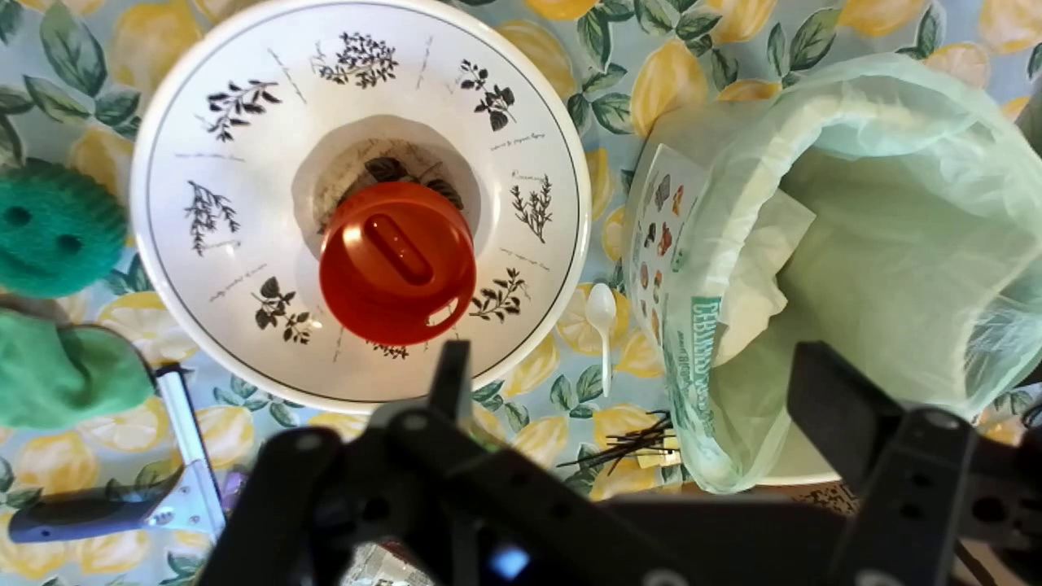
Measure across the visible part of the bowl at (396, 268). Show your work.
Real span: about 12.9 cm
Opposite edges: (397, 181), (397, 346)
Apparent span = 346 - 181 = 165 px
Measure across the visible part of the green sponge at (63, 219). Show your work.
Real span: about 9.8 cm
Opposite edges: (63, 165), (63, 296)
Apparent span = 296 - 165 = 131 px
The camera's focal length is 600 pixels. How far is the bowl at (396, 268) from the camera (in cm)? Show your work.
Depth = focal length * real span / apparent span = 600 * 12.9 / 165 = 46.9 cm
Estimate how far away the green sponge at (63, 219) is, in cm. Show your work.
Depth = focal length * real span / apparent span = 600 * 9.8 / 131 = 44.9 cm
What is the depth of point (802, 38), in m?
0.513
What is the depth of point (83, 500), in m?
0.576
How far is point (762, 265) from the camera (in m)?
0.472
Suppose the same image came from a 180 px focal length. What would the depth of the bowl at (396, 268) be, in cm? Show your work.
Depth = focal length * real span / apparent span = 180 * 12.9 / 165 = 14.1 cm
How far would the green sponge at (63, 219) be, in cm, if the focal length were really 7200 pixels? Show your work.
Depth = focal length * real span / apparent span = 7200 * 9.8 / 131 = 538.6 cm
